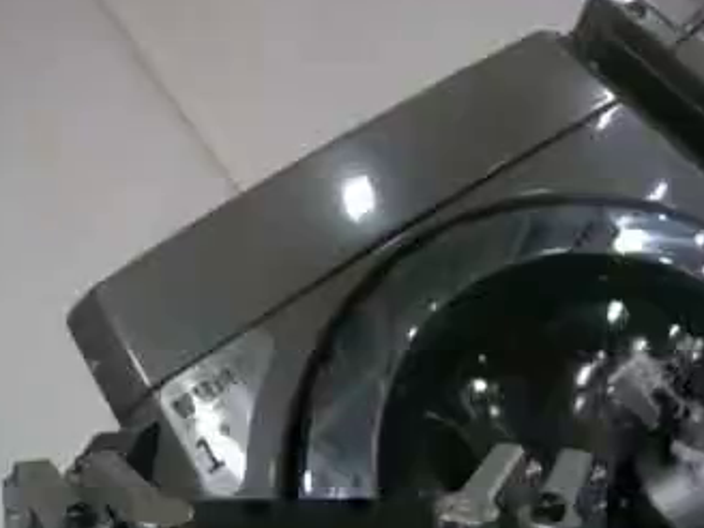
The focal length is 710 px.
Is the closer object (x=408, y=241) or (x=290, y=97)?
(x=408, y=241)

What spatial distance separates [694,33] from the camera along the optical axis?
0.885m

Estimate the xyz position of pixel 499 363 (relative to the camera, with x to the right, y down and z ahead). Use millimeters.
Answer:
(143, 99, 722)

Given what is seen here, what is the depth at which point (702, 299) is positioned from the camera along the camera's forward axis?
72.3cm

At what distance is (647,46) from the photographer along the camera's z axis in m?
0.891

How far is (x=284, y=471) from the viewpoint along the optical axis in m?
0.638

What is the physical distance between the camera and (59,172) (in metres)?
1.733

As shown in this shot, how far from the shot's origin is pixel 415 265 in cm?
71.9

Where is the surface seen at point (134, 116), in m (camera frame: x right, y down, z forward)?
(-0.576, -0.388, 1.818)

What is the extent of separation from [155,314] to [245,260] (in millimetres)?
108

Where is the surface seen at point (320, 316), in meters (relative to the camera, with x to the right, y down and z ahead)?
(-0.033, 0.053, 0.709)

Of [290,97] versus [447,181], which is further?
[290,97]

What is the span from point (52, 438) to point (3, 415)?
129 mm

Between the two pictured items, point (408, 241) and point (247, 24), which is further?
point (247, 24)

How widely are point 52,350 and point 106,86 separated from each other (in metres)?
0.753

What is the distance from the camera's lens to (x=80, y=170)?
173.9 centimetres

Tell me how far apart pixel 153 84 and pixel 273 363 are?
139.3cm

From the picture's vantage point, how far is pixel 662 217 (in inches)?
29.46

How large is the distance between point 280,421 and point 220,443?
0.060m

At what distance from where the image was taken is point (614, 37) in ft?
2.995

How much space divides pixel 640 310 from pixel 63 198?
4.621 feet
